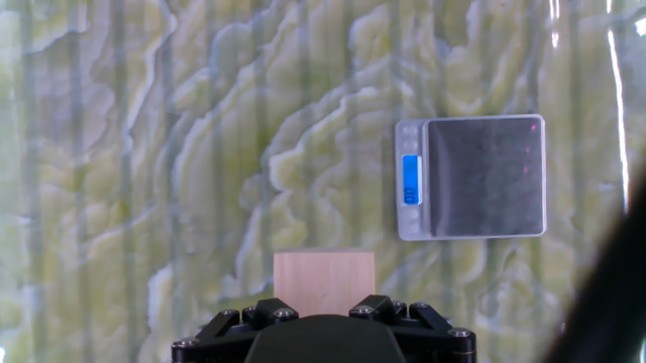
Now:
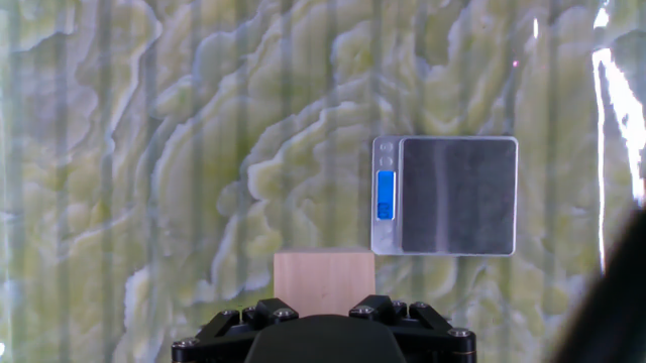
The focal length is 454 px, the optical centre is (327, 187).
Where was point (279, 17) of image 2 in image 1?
[294, 5]
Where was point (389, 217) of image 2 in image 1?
[415, 202]
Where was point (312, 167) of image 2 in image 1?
[334, 156]
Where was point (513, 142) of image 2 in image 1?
[538, 120]
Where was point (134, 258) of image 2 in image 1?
[156, 257]
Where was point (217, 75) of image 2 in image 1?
[234, 66]
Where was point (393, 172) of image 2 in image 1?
[417, 156]
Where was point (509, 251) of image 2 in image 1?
[539, 231]
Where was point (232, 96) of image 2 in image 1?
[250, 87]
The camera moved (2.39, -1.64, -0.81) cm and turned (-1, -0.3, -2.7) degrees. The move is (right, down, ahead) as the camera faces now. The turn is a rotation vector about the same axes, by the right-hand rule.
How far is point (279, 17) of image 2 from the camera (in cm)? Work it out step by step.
Match in image 1: (294, 5)
Lens distortion: small
Without the rotation = (294, 5) rotated by (1, 0.3, 2.7) degrees = (305, -6)
Disparity in x = 305 - 279 = 26 px
Pixels from centre = 305 - 327 = -22 px
Depth = (focal length * move right - pixels from centre * move ahead) / disparity = (454 * 2.39 - (-22) * (-0.81)) / 26 = (1085.06 - 17.82) / 26 = 1067.24 / 26 = 41.0 cm
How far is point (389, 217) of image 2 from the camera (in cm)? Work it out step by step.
Match in image 1: (415, 202)
Lens distortion: small
Without the rotation = (415, 202) rotated by (1, 0.3, 2.7) degrees = (417, 198)
Disparity in x = 417 - 389 = 28 px
Pixels from centre = 417 - 327 = 90 px
Depth = (focal length * move right - pixels from centre * move ahead) / disparity = (454 * 2.39 - 90 * (-0.81)) / 28 = (1085.06 - (-72.9)) / 28 = 1157.96 / 28 = 41.4 cm
